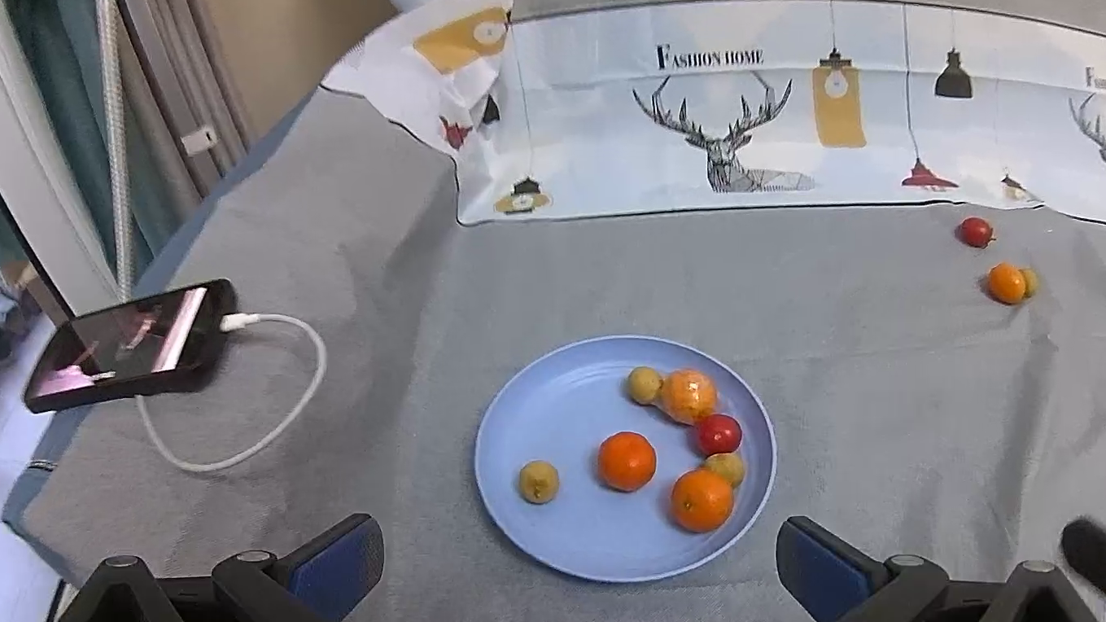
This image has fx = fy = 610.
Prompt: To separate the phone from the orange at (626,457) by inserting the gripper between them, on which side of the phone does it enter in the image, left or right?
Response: Right.

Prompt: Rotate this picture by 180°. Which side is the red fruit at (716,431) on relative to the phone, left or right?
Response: Left.

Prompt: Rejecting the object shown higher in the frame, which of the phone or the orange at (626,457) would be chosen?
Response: The orange.

